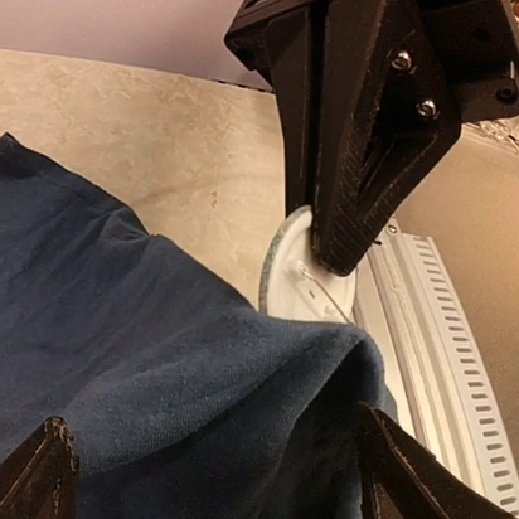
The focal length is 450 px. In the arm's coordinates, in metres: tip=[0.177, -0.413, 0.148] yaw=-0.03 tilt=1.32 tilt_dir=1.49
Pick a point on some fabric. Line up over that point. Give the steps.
Fabric: at (24, 304)
Going straight down, the gripper lands at: (214, 437)
Offset right in the picture ≈ -0.094 m
Offset up in the picture ≈ 0.127 m
Picture right, in the arm's axes = (cos(yaw), sin(yaw)) = (cos(-0.03), sin(-0.03)) = (1.000, -0.030)
Picture up, in the arm's axes = (-sin(yaw), cos(yaw)) = (0.030, 1.000)
Move = offset right × picture right + offset up × picture up = -0.094 × (1.000, -0.030) + 0.127 × (0.030, 1.000) = (-0.090, 0.130) m
Goal = tip + move = (0.177, -0.413) + (-0.090, 0.130) = (0.087, -0.283) m
Length of the move = √((-0.090)² + 0.130²) = 0.158 m
Lined up before the move (within 0.02 m)? 0.158 ≥ 0.02, so no
